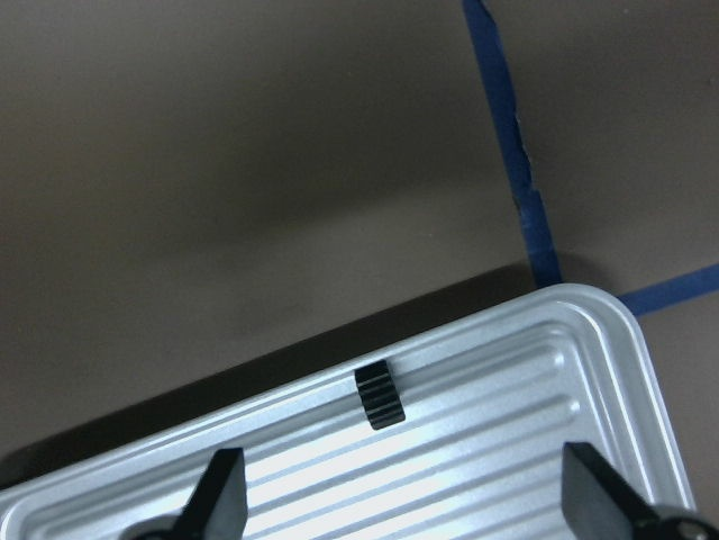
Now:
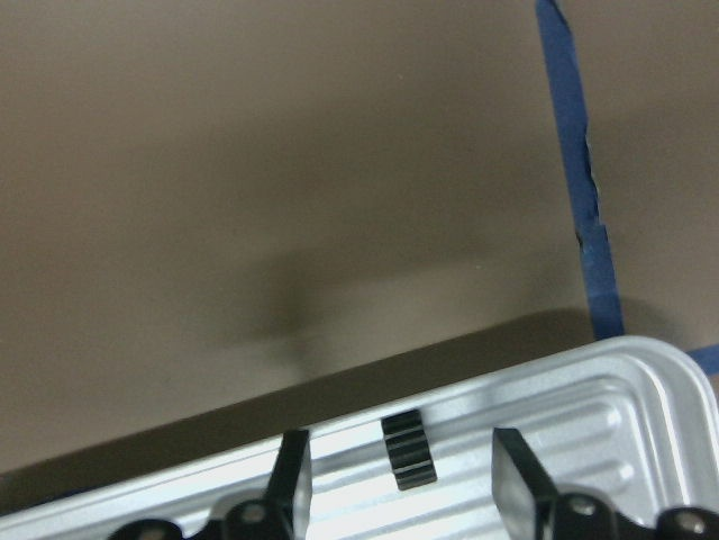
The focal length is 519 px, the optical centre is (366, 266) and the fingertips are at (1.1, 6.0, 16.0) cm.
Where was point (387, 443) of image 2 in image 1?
[360, 390]
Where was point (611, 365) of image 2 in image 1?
[553, 311]
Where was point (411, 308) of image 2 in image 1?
[375, 275]
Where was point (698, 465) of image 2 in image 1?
[635, 394]
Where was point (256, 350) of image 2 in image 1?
[243, 321]
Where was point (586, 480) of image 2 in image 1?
[539, 415]
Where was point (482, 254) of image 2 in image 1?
[433, 224]
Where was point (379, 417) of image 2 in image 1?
[352, 370]
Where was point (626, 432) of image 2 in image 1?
[570, 370]
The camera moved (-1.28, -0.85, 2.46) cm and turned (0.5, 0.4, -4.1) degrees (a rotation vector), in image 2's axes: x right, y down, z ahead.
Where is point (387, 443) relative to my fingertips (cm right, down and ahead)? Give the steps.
Match in image 1: (360, 390)
Lens distortion: small
With the camera's turn undone = (360, 390) rotated by (-0.5, -0.4, 4.1) degrees = (347, 394)
Parallax in y = 394 - 443 = -49 px
Pixels from centre = 394 - 266 = 128 px
Depth = (focal length * move down - pixels from centre * move ahead) / parallax = (519 * (-0.85) - 128 * 2.46) / (-49) = (-441.15 - 314.88) / (-49) = -756.03 / (-49) = 15.4 cm
Right of the camera = (x - centre x) * depth / focal length = (387 - 366) * 15.4 / 519 = 0.6 cm
Down from the camera = (y - centre y) * depth / focal length = (443 - 266) * 15.4 / 519 = 5.3 cm
From the fingertips = (right, down, depth) - fingertips = (0.6, 5.3, 15.4) - (1.1, 6.0, 16.0) = (-0.5, -0.7, -0.6) cm
Would the fingertips close on that exact spot? yes
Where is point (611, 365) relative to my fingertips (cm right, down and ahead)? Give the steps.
Match in image 1: (553, 311)
Lens distortion: small
With the camera's turn undone = (553, 311) rotated by (-0.5, -0.4, 4.1) degrees = (545, 329)
Parallax in x = 545 - 611 = -66 px
Pixels from centre = 545 - 366 = 179 px
Depth = (focal length * move right - pixels from centre * move ahead) / parallax = (519 * (-1.28) - 179 * 2.46) / (-66) = (-664.32 - 440.34) / (-66) = -1104.66 / (-66) = 16.7 cm
Right of the camera = (x - centre x) * depth / focal length = (611 - 366) * 16.7 / 519 = 7.9 cm
Down from the camera = (y - centre y) * depth / focal length = (365 - 266) * 16.7 / 519 = 3.2 cm
From the fingertips = (right, down, depth) - fingertips = (7.9, 3.2, 16.7) - (1.1, 6.0, 16.0) = (6.8, -2.8, 0.7) cm
Would the fingertips close on that exact spot? no
